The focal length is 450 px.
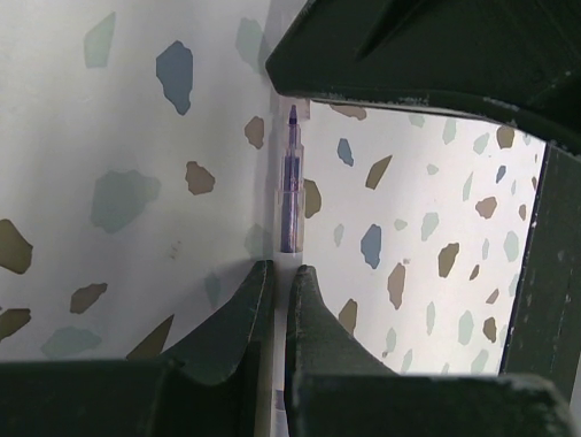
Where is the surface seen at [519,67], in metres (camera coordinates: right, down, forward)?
(0.041, -0.027, 0.076)

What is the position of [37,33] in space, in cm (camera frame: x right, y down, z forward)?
(-6.0, -4.4, 10.5)

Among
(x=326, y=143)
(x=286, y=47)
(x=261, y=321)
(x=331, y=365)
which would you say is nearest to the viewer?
(x=331, y=365)

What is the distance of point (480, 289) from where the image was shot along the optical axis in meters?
0.245

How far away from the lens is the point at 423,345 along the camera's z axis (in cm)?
22.0

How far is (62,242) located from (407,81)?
9.3 cm

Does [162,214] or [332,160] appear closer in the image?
[162,214]

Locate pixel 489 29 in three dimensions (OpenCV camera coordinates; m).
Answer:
(0.037, -0.035, 0.080)

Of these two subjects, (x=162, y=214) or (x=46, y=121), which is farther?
(x=162, y=214)

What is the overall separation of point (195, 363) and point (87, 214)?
64mm

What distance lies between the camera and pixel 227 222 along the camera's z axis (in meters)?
0.144

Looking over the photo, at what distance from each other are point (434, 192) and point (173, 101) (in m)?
0.130

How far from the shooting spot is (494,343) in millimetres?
264

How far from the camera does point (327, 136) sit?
163mm

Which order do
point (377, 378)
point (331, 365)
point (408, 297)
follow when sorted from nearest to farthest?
point (377, 378) → point (331, 365) → point (408, 297)

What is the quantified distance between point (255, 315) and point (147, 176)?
5.3 centimetres

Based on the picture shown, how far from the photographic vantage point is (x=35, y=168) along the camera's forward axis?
0.360 feet

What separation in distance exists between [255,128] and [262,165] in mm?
12

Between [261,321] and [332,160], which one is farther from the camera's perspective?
[332,160]

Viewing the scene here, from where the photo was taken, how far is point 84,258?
12.0 centimetres

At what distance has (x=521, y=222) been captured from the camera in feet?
0.866

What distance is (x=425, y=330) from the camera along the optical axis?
8.60 inches

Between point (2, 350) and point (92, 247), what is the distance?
0.102ft
